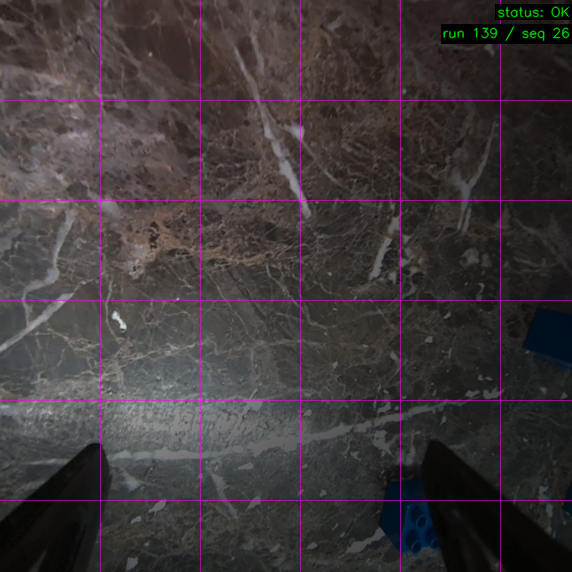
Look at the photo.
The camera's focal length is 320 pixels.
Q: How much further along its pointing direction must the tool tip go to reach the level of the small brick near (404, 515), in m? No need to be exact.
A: 0.05 m
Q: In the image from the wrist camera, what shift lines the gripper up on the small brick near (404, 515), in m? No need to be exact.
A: 0.09 m to the right; 0.13 m down
